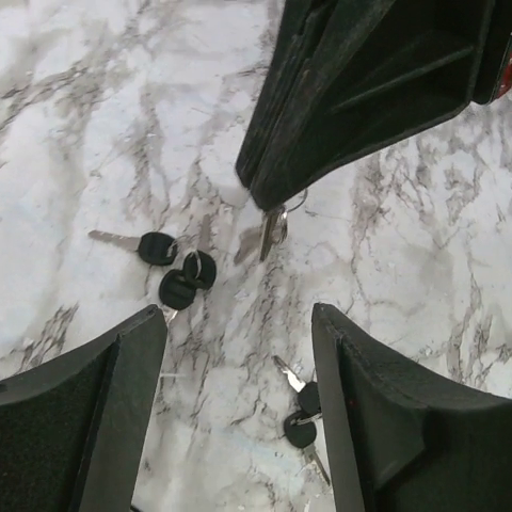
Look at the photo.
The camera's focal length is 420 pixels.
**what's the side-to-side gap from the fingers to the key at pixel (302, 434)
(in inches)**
For the key at pixel (302, 434): 1.5 inches to the right.

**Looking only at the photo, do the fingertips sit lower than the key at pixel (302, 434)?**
No.

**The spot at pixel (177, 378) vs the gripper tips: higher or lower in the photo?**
The spot at pixel (177, 378) is lower in the photo.

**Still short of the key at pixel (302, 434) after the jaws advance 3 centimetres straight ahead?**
no

